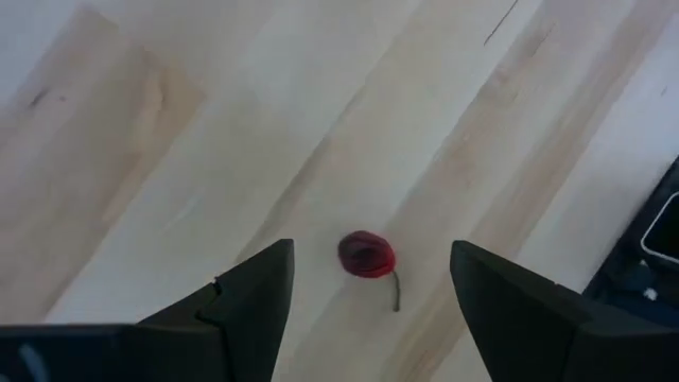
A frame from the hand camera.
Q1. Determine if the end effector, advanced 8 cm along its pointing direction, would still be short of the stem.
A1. nope

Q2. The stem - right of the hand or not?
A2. yep

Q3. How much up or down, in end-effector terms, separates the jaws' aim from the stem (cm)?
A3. 3.9 cm down

